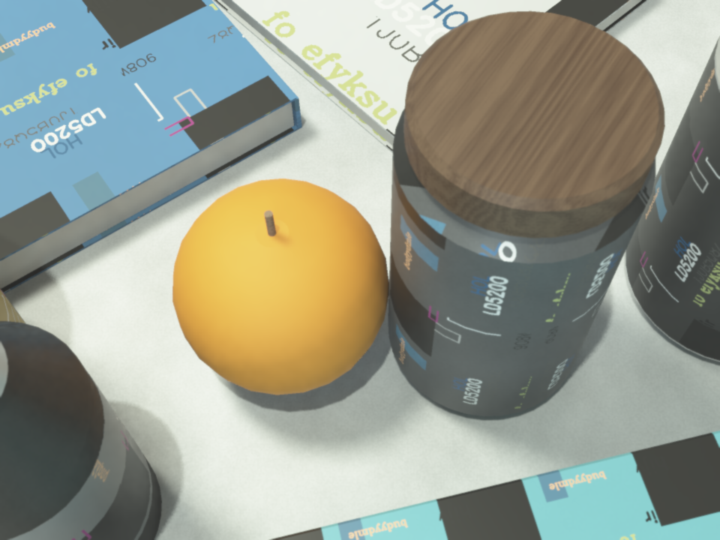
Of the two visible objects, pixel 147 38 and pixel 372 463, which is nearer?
pixel 372 463

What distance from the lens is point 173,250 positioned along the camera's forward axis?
1.120 ft

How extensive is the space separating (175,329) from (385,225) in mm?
87

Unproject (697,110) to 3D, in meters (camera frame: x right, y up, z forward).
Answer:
(0.095, 0.045, 0.256)

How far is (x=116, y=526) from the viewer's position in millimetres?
253

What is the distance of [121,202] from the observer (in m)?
0.339

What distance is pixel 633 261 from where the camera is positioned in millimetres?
320

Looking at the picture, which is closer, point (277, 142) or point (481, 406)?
point (481, 406)

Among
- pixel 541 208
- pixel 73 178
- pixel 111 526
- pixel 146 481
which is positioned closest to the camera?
pixel 541 208

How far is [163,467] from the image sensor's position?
0.982 feet

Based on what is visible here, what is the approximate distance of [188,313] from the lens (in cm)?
27.5

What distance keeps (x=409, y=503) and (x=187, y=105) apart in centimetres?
17.2

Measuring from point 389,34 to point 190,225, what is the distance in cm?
11.7

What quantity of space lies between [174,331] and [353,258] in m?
0.086

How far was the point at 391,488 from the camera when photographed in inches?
11.61

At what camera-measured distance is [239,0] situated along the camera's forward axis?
1.283ft

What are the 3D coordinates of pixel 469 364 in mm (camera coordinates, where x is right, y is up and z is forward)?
(32, -28, 268)
